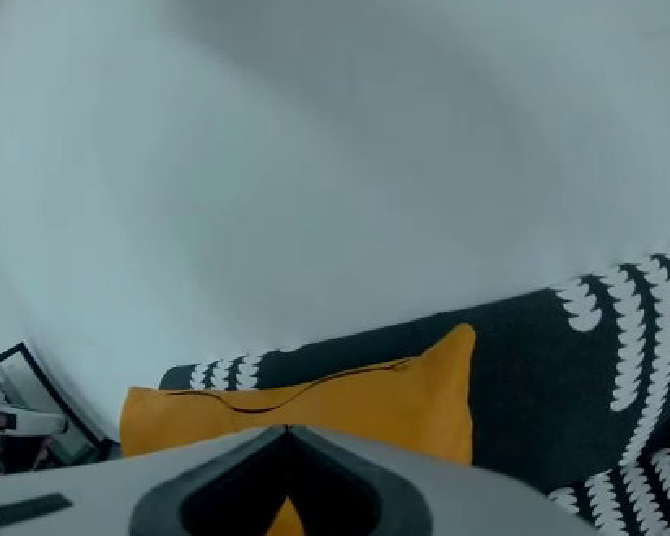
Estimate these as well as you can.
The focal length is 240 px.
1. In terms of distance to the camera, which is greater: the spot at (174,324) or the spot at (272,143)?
The spot at (174,324)
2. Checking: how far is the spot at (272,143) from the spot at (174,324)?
About 15.2 inches
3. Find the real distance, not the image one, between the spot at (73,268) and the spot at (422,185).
About 31.2 inches
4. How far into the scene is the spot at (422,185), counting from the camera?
About 10.6 inches
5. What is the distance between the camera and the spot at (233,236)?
About 13.1 inches
